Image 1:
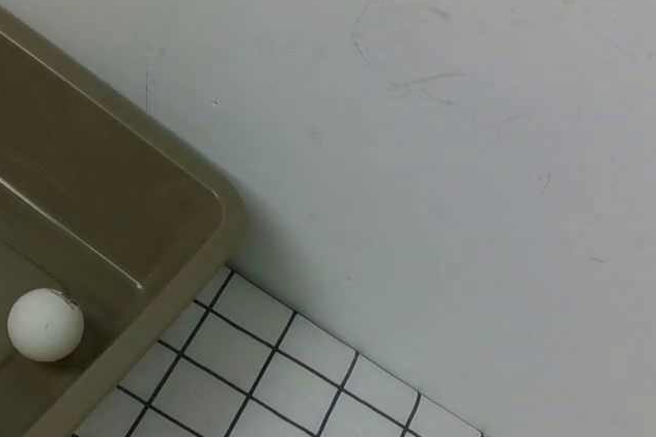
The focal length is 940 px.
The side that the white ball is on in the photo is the left.
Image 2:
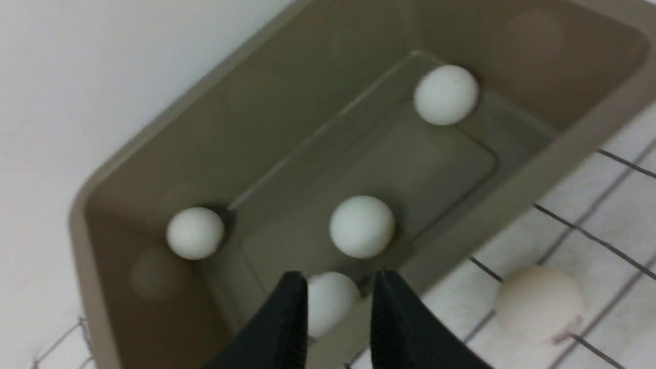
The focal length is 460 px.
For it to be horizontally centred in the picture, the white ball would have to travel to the left.
